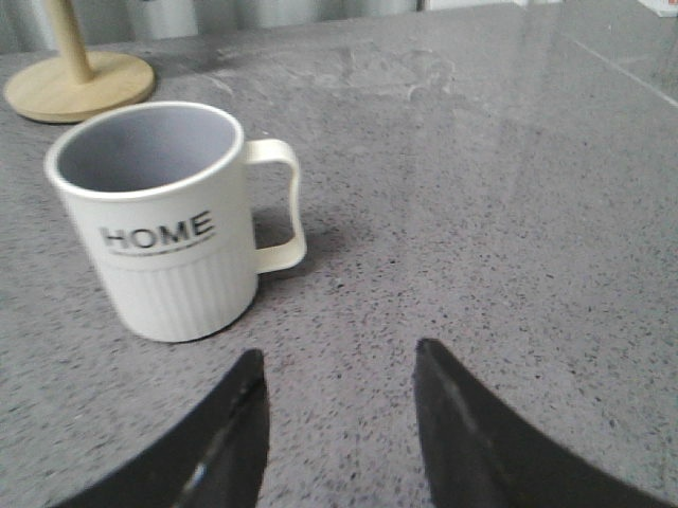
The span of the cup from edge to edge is ten centimetres.
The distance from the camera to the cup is twenty-seven centimetres.
